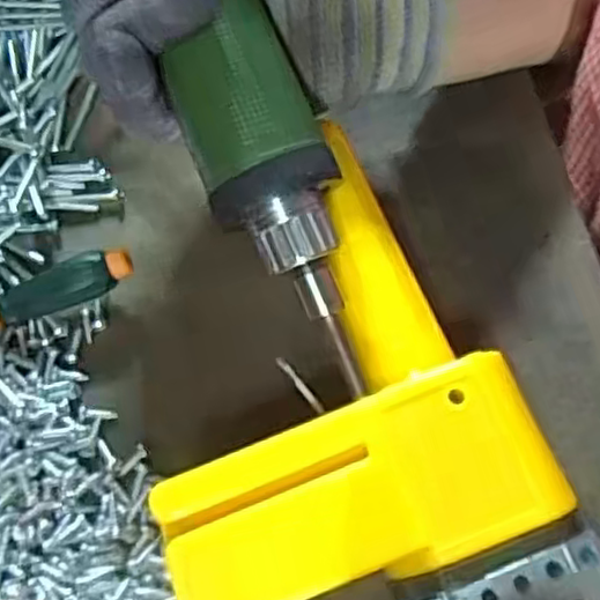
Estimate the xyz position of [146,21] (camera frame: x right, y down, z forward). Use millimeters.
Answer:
(-45, -81, 205)

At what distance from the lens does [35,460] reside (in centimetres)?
26.8

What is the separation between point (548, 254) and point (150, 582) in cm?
17.9

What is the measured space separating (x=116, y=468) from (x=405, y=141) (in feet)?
0.558

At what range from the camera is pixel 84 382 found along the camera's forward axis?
0.283 metres

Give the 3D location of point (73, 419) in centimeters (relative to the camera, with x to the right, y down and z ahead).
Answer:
(-8.2, 4.1, 27.6)

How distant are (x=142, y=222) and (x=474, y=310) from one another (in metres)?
0.135

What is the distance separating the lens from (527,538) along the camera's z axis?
0.689 ft

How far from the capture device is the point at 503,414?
221mm

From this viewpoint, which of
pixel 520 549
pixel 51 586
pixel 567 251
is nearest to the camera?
pixel 520 549

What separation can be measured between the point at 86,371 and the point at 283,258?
10.4 centimetres

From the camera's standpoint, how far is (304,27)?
23.6 centimetres

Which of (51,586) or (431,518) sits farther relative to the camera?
(51,586)

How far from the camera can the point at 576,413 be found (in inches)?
10.41

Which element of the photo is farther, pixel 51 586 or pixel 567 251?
pixel 567 251

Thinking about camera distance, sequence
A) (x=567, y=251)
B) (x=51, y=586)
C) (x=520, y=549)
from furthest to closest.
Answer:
(x=567, y=251)
(x=51, y=586)
(x=520, y=549)

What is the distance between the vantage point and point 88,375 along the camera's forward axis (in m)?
0.284

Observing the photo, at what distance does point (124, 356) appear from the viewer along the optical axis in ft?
0.943

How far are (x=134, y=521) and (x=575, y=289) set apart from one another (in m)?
0.175

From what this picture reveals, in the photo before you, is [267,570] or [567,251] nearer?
[267,570]

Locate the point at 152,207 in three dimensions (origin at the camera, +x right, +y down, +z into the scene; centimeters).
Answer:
(-6.2, -4.0, 30.9)

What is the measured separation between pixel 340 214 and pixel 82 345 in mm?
115

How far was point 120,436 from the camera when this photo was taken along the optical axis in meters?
0.276
